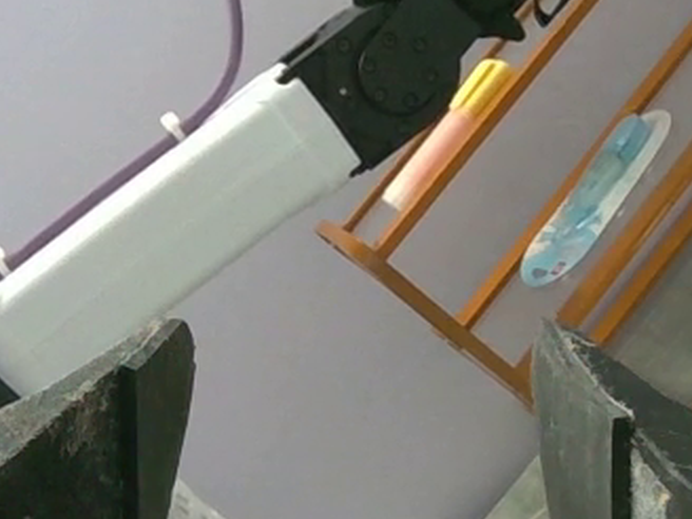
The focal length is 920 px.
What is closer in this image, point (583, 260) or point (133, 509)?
point (133, 509)

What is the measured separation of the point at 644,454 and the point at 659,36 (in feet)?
2.467

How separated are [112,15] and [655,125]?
0.414 metres

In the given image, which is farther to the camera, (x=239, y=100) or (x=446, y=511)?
(x=446, y=511)

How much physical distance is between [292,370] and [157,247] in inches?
15.22

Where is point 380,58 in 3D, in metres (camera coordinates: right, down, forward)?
(0.015, -0.087, 0.392)

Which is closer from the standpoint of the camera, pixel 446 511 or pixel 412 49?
pixel 412 49

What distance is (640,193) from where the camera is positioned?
63.7 cm

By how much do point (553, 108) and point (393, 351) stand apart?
0.247 m

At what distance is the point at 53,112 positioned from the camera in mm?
696

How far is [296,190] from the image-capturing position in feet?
1.318

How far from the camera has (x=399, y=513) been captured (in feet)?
2.694

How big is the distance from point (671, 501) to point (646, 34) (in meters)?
0.758

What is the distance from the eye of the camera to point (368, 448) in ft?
2.628

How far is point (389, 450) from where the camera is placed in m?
0.805

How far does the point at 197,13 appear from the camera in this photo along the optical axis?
701 millimetres

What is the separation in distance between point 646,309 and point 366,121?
0.484 m

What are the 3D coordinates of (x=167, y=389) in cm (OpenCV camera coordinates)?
(-2.6, 1.9, 13.7)

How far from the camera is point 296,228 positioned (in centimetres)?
74.8

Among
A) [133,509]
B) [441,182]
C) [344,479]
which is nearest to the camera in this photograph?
[133,509]

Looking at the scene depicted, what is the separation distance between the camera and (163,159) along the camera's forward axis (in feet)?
1.319

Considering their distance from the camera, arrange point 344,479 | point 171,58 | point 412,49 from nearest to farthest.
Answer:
point 412,49 → point 171,58 → point 344,479

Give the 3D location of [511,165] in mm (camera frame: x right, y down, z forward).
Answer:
(141, -80, 766)
